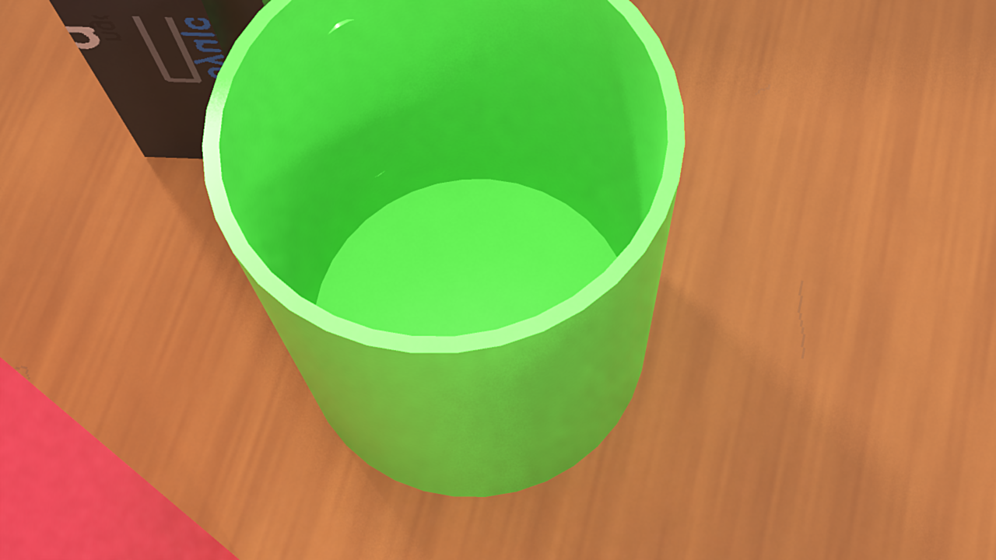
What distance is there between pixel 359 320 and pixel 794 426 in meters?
0.112

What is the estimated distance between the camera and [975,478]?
1.014ft

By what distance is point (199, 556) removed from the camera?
0.274 m

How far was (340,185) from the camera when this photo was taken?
0.313 meters

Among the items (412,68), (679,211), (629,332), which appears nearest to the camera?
(629,332)

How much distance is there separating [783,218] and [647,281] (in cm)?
10.7

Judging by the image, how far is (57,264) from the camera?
341 millimetres

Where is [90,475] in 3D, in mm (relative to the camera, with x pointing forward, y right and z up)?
(210, -66, -32)

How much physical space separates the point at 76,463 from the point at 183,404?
12.2cm

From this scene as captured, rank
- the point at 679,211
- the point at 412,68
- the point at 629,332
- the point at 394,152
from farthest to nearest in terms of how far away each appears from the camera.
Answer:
1. the point at 679,211
2. the point at 394,152
3. the point at 412,68
4. the point at 629,332

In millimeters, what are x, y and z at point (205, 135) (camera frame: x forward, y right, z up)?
(235, -53, 26)

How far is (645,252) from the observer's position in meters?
0.224

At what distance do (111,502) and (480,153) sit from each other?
5.62 inches

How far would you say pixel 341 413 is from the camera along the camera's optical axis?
0.277m

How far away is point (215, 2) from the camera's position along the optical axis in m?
0.292

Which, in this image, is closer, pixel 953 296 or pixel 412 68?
pixel 412 68

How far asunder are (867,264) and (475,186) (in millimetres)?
104

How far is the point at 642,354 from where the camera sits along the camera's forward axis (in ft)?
0.983

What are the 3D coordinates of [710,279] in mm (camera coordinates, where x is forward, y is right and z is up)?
(332, 55, 0)

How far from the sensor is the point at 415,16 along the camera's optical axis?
10.68 inches

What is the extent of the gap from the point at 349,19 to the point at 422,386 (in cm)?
8.0

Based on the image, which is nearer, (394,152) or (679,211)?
(394,152)

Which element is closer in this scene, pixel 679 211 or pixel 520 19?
pixel 520 19
